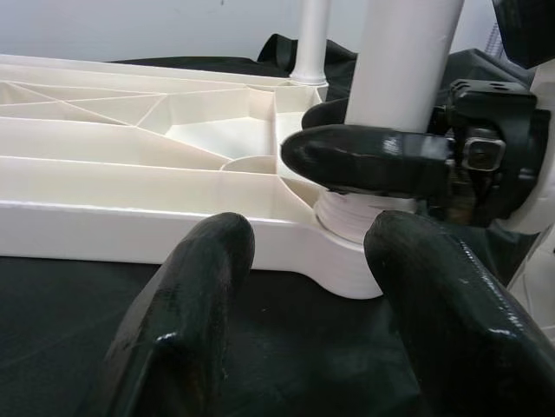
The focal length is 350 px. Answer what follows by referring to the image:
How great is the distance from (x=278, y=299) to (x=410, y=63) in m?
0.132

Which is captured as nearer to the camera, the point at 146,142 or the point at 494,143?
the point at 494,143

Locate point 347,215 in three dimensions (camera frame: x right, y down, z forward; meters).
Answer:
(0.032, 0.003, 0.173)

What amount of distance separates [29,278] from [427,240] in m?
0.196

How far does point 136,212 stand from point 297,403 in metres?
0.121

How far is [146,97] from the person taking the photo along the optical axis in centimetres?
33.0

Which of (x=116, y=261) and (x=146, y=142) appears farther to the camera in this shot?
(x=146, y=142)

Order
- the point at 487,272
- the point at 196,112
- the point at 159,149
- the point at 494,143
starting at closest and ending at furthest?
the point at 487,272 < the point at 494,143 < the point at 159,149 < the point at 196,112

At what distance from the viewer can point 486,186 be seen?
0.453ft

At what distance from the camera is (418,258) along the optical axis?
73 millimetres

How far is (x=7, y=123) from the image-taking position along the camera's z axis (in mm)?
259

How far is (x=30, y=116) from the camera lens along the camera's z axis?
0.912 ft

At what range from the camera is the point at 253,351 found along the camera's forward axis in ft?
0.540

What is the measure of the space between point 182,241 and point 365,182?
0.297 feet

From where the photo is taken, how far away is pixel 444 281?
64 millimetres

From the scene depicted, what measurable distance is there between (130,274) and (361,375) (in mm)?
130

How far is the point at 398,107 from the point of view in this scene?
0.481 feet

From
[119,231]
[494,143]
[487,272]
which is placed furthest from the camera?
[119,231]

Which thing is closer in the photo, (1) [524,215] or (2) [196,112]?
(1) [524,215]

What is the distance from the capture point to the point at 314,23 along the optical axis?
0.397 m

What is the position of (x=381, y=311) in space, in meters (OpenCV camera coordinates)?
(0.055, 0.056, 0.194)

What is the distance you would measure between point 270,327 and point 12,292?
0.128 meters

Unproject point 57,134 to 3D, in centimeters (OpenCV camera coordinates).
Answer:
(-16.9, -5.7, 26.1)
